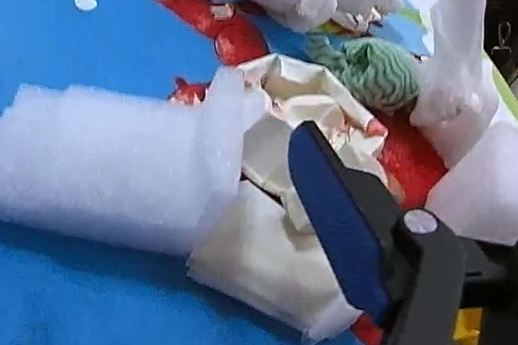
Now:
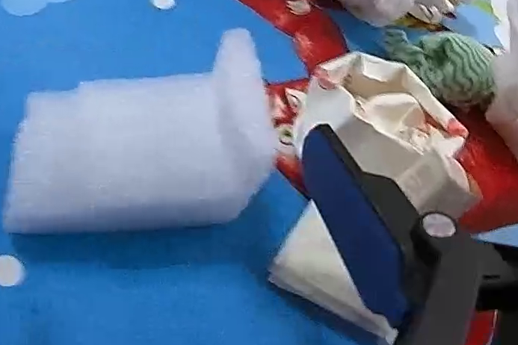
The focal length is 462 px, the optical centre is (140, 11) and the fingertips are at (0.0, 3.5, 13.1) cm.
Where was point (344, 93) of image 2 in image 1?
[261, 93]
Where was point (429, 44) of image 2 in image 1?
[351, 49]
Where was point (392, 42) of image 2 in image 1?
[314, 47]
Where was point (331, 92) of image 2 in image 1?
[248, 92]
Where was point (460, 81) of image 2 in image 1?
[382, 85]
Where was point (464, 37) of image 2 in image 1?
[387, 43]
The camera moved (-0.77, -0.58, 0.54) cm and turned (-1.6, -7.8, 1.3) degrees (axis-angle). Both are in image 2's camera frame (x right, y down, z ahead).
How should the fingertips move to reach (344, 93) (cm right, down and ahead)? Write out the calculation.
In image 1: (261, 93)
Lens distortion: too large to triangulate
Depth by eye ≈ 17.1 cm
Right of the camera ≈ 8.2 cm
Down from the camera ≈ 3.3 cm
From the fingertips = (right, down, depth) - fingertips = (8.2, 3.3, 17.1) - (0.0, 3.5, 13.1) = (8.2, -0.2, 4.0) cm
Would the fingertips close on that exact spot? no
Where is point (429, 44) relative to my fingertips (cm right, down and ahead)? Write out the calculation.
In image 1: (351, 49)
Lens distortion: too large to triangulate
Depth by eye ≈ 21.2 cm
Right of the camera ≈ 15.5 cm
Down from the camera ≈ 1.8 cm
From the fingertips = (right, down, depth) - fingertips = (15.5, 1.8, 21.2) - (0.0, 3.5, 13.1) = (15.5, -1.7, 8.1) cm
Would the fingertips close on that exact spot? no
